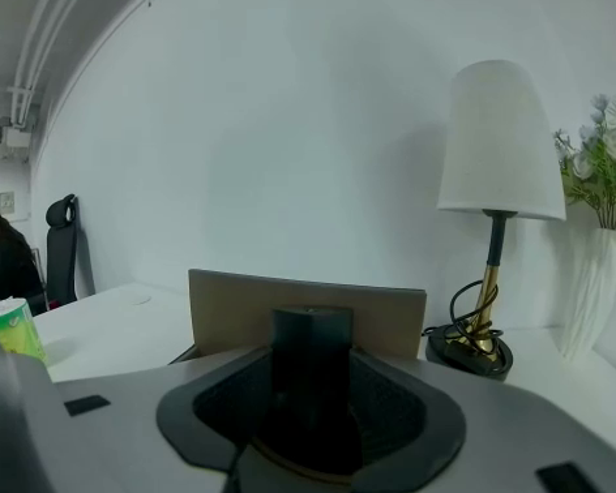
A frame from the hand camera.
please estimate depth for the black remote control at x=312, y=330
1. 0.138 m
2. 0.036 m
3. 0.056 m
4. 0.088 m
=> 4.
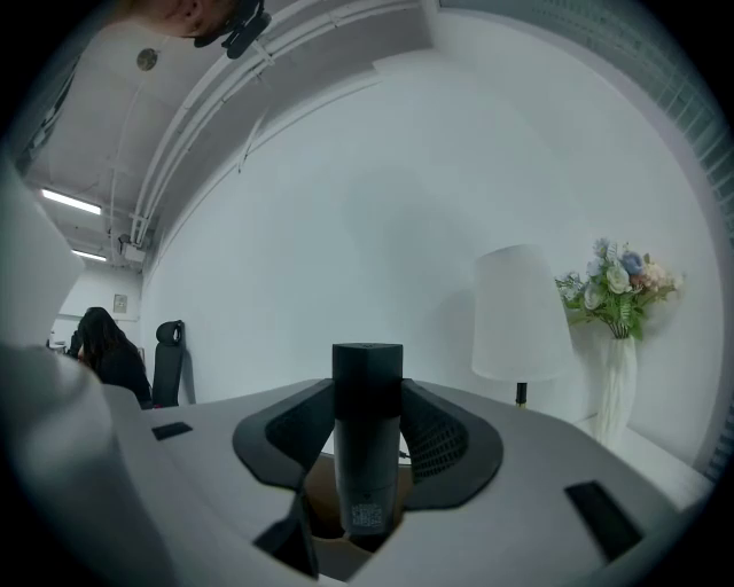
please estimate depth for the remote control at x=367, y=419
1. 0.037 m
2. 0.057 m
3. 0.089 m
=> 3.
